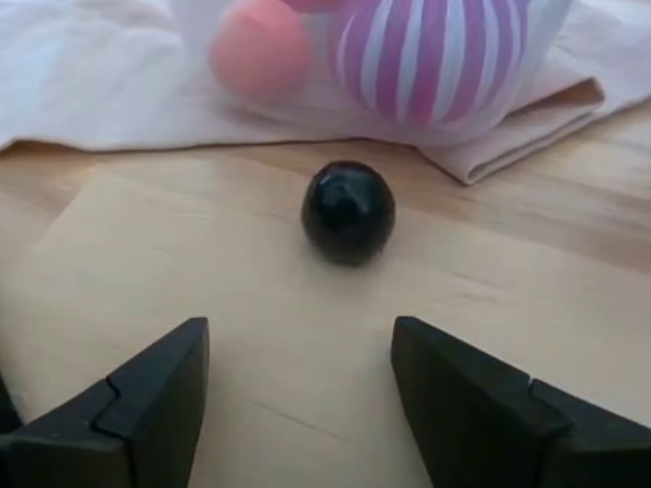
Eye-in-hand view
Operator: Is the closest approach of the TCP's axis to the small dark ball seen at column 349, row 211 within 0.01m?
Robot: no
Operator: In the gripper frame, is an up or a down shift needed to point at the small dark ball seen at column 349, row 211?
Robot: up
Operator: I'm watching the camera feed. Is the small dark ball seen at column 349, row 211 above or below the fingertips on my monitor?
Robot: above
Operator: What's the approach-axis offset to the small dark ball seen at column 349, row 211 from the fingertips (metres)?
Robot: 0.009m
